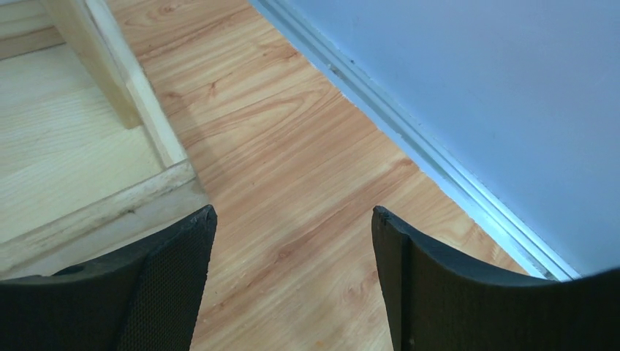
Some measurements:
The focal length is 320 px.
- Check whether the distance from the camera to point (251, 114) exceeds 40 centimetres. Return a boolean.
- false
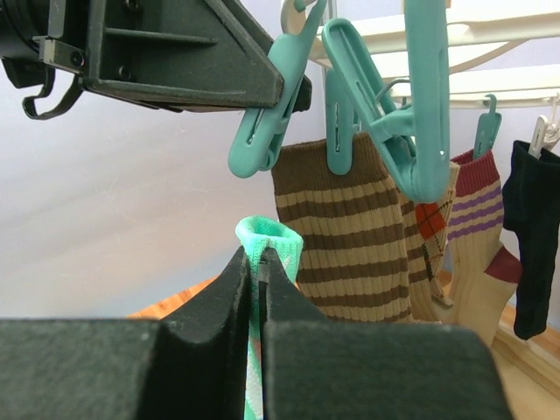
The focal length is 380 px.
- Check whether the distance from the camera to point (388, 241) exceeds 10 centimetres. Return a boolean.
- true
